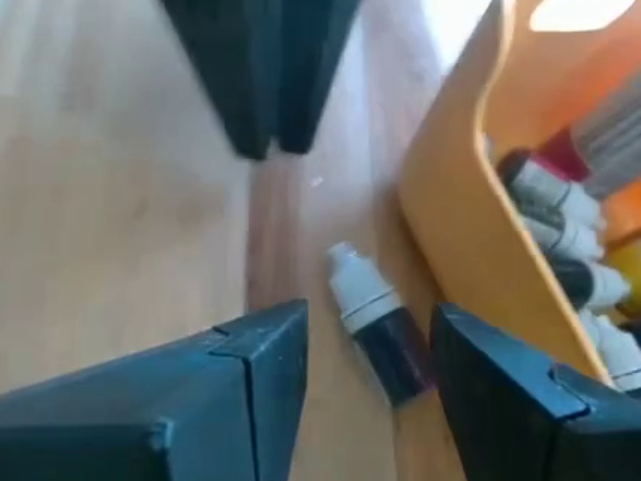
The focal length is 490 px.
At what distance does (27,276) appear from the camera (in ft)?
0.395

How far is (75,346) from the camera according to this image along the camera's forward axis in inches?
4.64

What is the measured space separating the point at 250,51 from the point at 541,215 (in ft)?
0.373

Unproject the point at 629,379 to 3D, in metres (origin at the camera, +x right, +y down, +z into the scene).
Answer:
(0.098, 0.044, 0.152)

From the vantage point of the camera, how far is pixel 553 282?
0.365ft

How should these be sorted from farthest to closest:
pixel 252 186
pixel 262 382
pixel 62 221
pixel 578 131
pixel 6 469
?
pixel 578 131 > pixel 252 186 > pixel 62 221 > pixel 262 382 > pixel 6 469

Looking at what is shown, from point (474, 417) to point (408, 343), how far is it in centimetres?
5.2

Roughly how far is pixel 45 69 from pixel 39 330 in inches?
3.13

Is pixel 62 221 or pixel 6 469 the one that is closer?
pixel 6 469

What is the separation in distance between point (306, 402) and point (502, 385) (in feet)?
0.239

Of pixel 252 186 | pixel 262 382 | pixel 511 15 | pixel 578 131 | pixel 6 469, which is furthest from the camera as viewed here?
pixel 578 131

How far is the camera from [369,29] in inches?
8.17

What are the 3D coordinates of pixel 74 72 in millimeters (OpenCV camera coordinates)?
(-75, -51, 148)

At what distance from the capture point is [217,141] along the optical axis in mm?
156

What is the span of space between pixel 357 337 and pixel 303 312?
1.46 inches

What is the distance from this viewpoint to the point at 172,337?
0.127m

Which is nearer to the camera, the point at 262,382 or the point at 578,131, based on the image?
the point at 262,382

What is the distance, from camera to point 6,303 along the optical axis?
0.116 m

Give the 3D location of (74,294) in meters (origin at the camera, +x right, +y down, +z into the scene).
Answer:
(-0.062, 0.014, 0.123)

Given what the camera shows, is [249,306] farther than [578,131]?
No

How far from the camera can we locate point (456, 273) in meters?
0.144

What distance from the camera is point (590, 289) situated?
0.519 feet
